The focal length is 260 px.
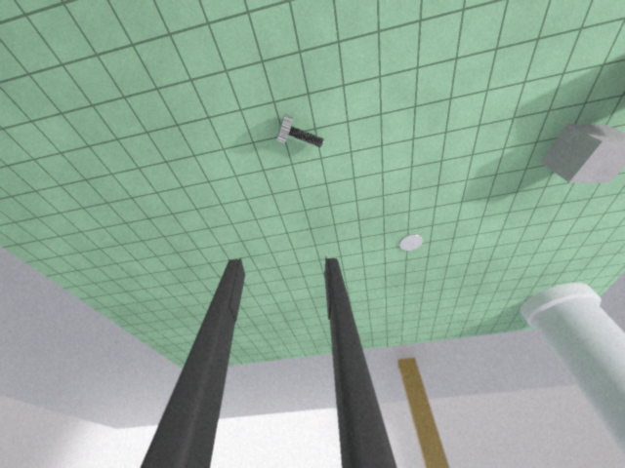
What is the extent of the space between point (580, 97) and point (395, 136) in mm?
135

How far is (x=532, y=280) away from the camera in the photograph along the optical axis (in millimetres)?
349

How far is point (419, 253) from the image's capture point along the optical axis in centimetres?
30.5

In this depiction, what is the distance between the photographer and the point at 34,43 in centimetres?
16.0

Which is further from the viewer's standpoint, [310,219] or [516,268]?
[516,268]

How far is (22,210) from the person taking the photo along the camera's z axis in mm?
244

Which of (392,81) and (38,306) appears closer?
(392,81)

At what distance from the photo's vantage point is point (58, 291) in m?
1.768

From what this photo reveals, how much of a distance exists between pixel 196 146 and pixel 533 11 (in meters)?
0.241

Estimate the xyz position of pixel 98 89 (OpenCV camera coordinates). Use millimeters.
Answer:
(-146, -99, 178)

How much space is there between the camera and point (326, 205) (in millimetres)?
252

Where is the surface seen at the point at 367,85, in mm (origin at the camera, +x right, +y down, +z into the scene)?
(39, -104, 182)

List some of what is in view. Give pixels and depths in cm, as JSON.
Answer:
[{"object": "coin", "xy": [410, 242], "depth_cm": 28.8}, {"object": "bolt", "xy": [297, 133], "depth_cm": 19.1}, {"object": "block", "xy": [587, 153], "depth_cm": 19.1}]

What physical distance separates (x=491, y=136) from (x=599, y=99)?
0.074 meters

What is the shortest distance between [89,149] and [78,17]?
90 mm

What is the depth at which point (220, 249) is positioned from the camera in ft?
0.944

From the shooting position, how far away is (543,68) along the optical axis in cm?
17.9

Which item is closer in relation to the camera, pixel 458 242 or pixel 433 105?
pixel 433 105
